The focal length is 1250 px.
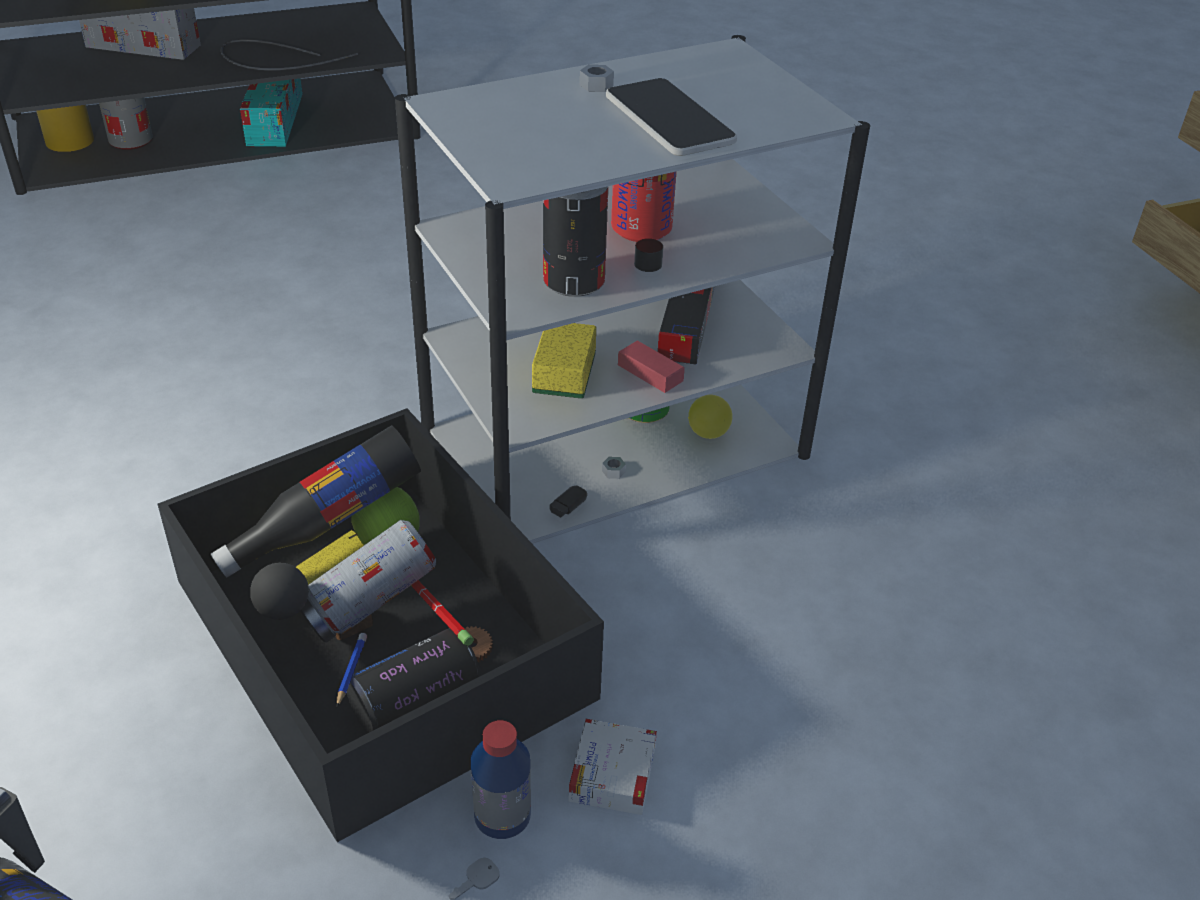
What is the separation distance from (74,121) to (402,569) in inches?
50.75

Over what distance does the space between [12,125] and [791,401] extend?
4.953ft

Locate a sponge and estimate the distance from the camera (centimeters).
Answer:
[564, 360], 142.0 centimeters

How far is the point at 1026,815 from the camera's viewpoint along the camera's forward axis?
1.21 meters

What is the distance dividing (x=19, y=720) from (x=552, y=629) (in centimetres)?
54.4

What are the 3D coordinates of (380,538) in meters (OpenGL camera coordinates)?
(-0.228, -0.092, -1.299)

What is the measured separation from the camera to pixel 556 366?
141.1 cm

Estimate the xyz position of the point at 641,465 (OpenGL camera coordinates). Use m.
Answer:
(0.052, -0.019, -1.576)

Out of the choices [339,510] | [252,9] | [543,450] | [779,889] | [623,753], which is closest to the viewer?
[779,889]

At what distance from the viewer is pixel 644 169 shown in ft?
4.02

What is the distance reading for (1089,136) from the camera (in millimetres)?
2336

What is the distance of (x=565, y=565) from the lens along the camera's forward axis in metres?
1.45

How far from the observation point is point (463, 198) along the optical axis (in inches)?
82.29

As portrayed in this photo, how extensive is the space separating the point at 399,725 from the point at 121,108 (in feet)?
4.71

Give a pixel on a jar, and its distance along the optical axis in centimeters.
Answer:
(367, 580), 127.7 centimeters

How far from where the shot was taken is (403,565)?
1287mm

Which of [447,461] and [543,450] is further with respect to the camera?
[543,450]

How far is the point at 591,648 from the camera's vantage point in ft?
4.06
